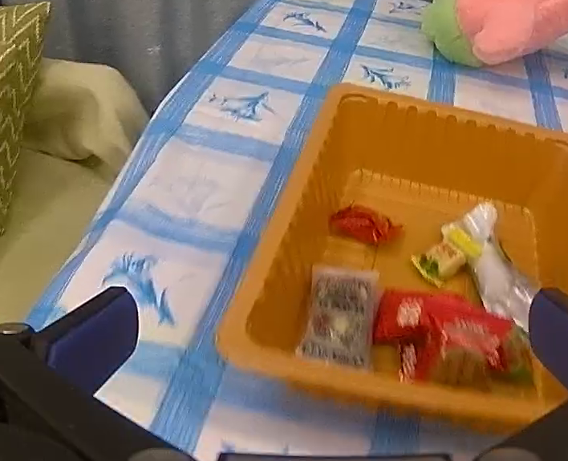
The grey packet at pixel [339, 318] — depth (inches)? 13.9
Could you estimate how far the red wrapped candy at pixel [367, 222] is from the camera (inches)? 16.8
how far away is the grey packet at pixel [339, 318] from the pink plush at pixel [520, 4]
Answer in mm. 417
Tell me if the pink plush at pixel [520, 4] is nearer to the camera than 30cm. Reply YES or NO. NO
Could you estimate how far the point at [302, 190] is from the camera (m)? 0.374
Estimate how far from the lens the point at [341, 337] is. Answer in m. 0.342
